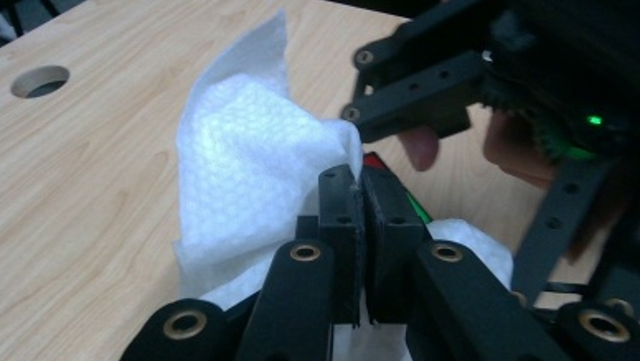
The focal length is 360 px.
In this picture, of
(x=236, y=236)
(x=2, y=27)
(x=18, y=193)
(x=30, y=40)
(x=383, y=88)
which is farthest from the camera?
(x=2, y=27)

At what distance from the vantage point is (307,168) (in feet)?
0.332

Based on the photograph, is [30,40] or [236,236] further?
[30,40]

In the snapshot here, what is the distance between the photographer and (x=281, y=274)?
0.065 metres

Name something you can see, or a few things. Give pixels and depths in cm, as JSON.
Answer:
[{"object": "wet wipe", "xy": [253, 160], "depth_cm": 10.3}]

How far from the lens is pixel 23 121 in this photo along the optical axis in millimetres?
296

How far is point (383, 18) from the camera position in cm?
39.2

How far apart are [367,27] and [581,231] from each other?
0.333m

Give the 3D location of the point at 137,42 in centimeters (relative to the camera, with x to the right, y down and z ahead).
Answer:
(-18.8, -14.3, 36.8)

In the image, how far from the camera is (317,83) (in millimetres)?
325

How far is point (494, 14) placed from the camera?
0.111 m

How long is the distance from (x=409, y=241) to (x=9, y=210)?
28.6 cm

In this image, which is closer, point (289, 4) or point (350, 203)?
point (350, 203)

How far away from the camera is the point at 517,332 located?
5.1cm

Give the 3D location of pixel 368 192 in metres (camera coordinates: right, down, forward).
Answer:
(0.012, 0.003, 0.090)

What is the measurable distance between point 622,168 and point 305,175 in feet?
0.285

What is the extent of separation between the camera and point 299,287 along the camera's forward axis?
0.062 metres

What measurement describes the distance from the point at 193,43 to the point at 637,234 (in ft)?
1.250
